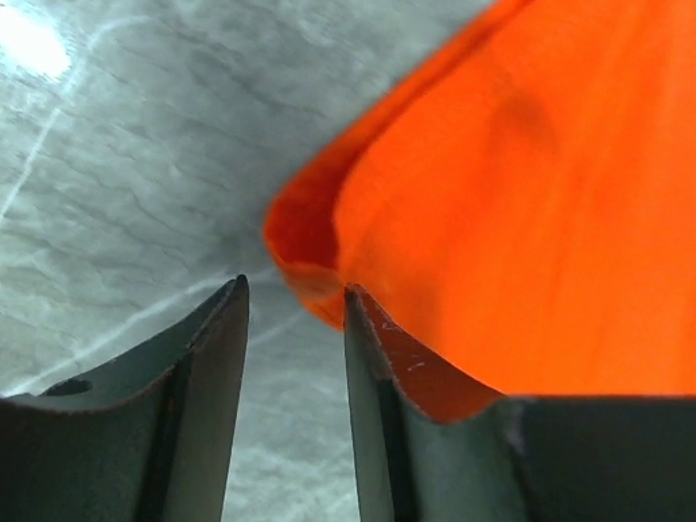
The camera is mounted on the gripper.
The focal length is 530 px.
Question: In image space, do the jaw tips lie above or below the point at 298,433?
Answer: In the image, the jaw tips are above the point at 298,433.

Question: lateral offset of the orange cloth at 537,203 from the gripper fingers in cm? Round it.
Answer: 8 centimetres right, approximately.

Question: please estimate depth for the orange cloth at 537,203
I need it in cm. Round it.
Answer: About 17 centimetres.

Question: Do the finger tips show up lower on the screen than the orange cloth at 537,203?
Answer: Yes.

